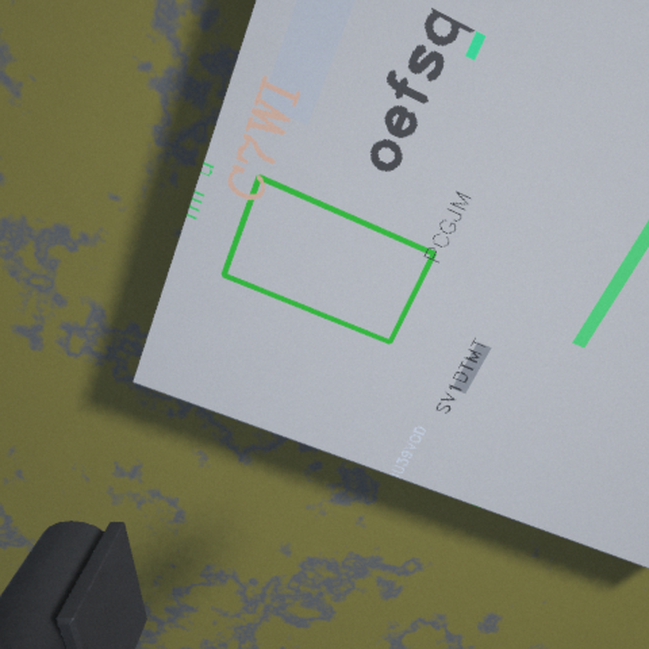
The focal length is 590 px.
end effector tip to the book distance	10.9cm.
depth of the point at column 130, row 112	18.8cm.
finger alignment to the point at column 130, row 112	8.7cm to the left; 5.5cm up.
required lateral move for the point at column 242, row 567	Left.
